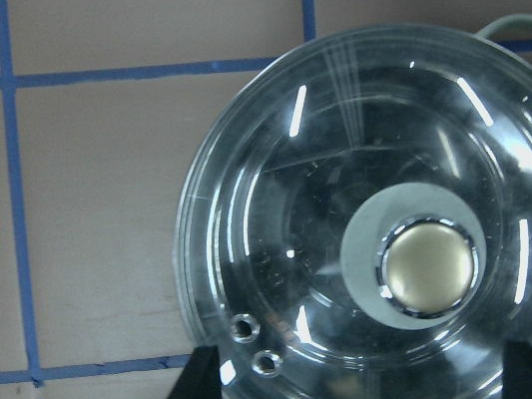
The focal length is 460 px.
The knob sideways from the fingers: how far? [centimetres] right: 3.2 centimetres
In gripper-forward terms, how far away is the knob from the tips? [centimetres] 3.4 centimetres
